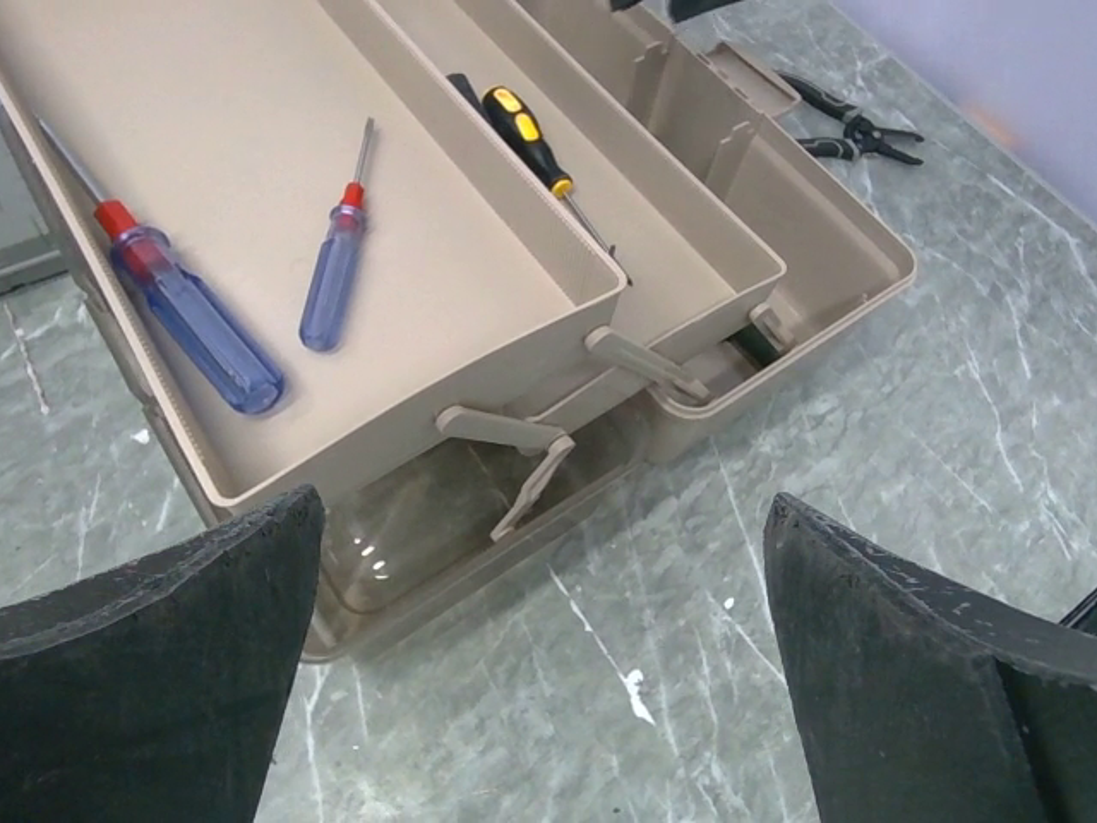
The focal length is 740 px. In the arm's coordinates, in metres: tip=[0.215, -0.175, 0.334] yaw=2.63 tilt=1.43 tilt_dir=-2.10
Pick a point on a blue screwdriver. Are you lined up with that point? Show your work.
Blue screwdriver: at (331, 290)
Where the gripper would land if lowered vertically: (497, 732)
Error right in the picture ≈ -0.085 m
Error up in the picture ≈ 0.141 m
Picture right, in the arm's axes = (cos(yaw), sin(yaw)) = (cos(2.63), sin(2.63)) = (-0.872, 0.490)
Picture up, in the arm's axes = (-sin(yaw), cos(yaw)) = (-0.490, -0.872)
Move = error right × picture right + error up × picture up = -0.085 × (-0.872, 0.490) + 0.141 × (-0.490, -0.872) = (0.005, -0.165) m
Goal = tip + move = (0.215, -0.175) + (0.005, -0.165) = (0.220, -0.340) m
Distance to move = √(0.005² + (-0.165)²) = 0.165 m
Lined up (within 0.02 m)? 0.165 ≥ 0.02, so no
